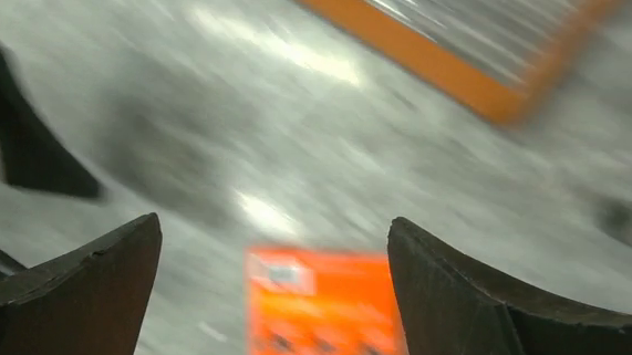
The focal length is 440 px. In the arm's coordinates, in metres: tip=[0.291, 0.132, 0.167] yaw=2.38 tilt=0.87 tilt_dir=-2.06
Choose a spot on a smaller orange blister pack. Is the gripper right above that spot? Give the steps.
Smaller orange blister pack: pixel (325, 335)
Where the gripper would land: (351, 188)
Error right in the image ≈ -0.012 m
Error up in the image ≈ -0.094 m
Image right, in the arm's axes = (cos(yaw), sin(yaw)) = (cos(2.38), sin(2.38)) = (-0.724, 0.690)
Image up, in the arm's axes = (-sin(yaw), cos(yaw)) = (-0.690, -0.724)
Move = error right * image right + error up * image up = -0.012 * (-0.724, 0.690) + (-0.094) * (-0.690, -0.724) = (0.074, 0.060) m
Goal = tip + move = (0.291, 0.132) + (0.074, 0.060) = (0.365, 0.192) m
Distance to move = sqrt(0.074^2 + 0.060^2) = 0.095 m
Lined up (within 0.02 m)? 0.095 >= 0.02, so no
